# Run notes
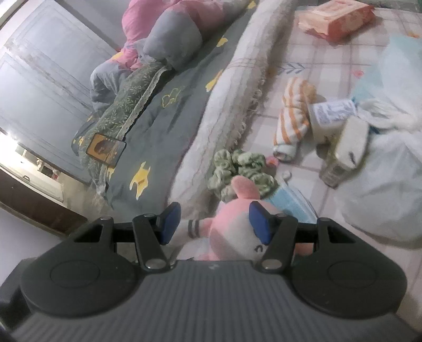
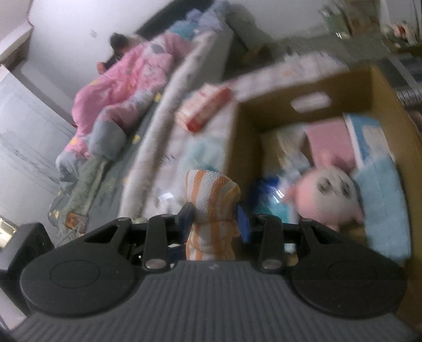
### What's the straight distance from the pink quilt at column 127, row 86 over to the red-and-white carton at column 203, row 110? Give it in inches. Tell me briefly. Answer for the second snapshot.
33 in or so.

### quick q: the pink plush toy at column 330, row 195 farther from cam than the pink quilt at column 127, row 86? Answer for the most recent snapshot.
No.

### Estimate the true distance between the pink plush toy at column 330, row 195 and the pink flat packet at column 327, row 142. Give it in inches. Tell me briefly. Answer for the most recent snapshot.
Straight line: 5 in.

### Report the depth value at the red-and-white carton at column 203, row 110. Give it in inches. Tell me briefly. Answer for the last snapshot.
Somewhere near 23 in.

